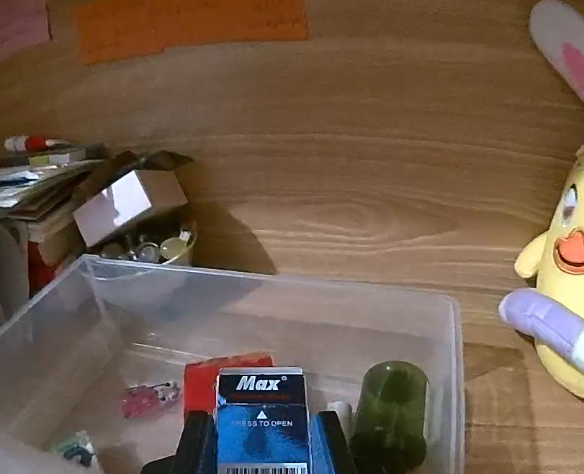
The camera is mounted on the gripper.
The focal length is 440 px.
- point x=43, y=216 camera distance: 12.9 inches.
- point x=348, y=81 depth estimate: 13.2 inches.
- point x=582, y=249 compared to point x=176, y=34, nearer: Point x=582, y=249.
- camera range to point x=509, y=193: 13.4 inches.
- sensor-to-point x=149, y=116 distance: 14.9 inches.
